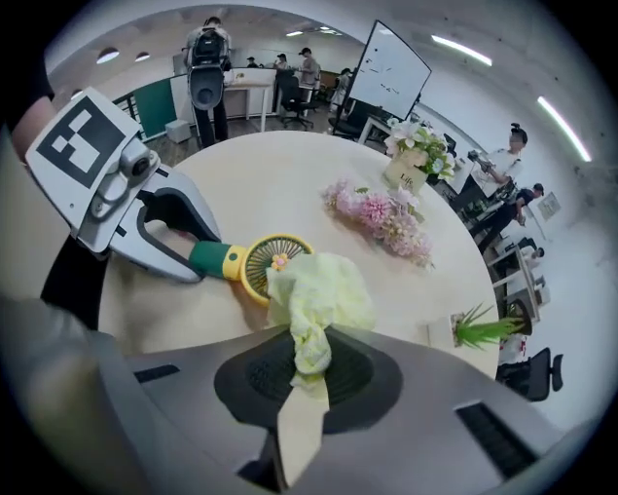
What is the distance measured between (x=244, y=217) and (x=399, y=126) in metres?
0.434

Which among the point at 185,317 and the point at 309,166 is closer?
the point at 185,317

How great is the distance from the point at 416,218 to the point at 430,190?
0.472 meters

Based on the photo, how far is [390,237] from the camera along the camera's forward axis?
8.93 inches

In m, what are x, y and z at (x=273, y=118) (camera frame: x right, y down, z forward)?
(-0.763, -2.784, 2.559)

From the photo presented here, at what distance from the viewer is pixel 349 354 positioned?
0.221 ft

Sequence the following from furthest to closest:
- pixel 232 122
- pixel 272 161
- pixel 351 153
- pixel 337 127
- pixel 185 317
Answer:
1. pixel 232 122
2. pixel 337 127
3. pixel 351 153
4. pixel 272 161
5. pixel 185 317

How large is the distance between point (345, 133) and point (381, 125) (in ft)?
1.768

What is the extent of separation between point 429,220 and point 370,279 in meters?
0.313

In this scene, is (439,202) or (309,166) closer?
(309,166)

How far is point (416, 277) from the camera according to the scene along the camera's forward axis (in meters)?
0.227

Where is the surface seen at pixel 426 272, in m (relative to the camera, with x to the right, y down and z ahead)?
(0.231, 0.048, 0.241)

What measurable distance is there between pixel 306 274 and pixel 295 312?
0.031 m

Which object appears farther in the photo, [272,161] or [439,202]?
[439,202]

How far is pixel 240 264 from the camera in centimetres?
14.1

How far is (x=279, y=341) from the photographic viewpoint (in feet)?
0.238

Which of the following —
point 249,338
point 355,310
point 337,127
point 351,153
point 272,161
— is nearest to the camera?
point 249,338

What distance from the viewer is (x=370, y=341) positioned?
7.1 centimetres

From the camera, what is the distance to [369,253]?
9.01 inches

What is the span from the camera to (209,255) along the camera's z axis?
0.142m

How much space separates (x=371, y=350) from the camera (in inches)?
2.40

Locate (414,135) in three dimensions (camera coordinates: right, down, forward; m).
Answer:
(0.253, -0.273, 0.261)

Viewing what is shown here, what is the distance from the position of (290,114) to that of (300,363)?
12.501 ft
